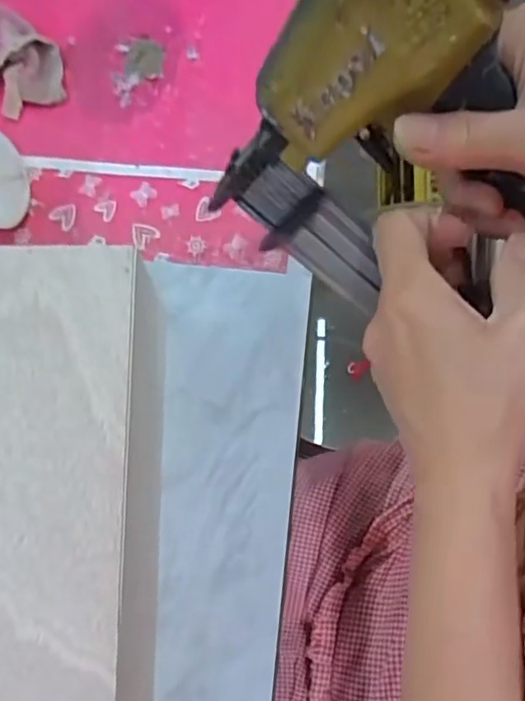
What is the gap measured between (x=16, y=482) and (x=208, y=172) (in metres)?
0.295

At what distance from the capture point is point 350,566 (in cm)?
43.2

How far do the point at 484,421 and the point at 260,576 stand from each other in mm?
220

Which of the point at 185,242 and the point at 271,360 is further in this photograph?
the point at 185,242

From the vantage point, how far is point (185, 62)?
544mm

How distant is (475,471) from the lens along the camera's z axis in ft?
0.714

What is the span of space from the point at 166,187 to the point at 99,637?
1.146ft

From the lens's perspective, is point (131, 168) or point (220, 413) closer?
point (220, 413)

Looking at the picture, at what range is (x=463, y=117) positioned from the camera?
10.33 inches

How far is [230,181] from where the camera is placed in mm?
319

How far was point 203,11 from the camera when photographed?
55.7 cm

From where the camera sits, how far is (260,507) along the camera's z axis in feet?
1.285

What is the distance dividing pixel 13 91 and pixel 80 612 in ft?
1.403

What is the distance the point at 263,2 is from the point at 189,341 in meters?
0.306

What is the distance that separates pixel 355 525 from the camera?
1.453 ft

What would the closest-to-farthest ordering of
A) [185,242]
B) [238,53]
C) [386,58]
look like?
1. [386,58]
2. [185,242]
3. [238,53]

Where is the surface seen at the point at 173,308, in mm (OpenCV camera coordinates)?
(-64, -26, 443)

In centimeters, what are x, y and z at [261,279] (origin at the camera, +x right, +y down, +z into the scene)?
(0.1, -4.7, 44.4)

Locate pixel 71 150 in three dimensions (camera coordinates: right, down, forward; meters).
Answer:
(-0.152, -0.152, 0.515)

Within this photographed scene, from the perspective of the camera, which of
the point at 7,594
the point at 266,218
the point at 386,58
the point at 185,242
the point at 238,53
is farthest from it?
the point at 238,53

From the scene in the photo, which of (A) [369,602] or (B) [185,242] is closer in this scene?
(A) [369,602]

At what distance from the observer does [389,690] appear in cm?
37.3

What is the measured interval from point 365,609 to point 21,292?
32.5 centimetres
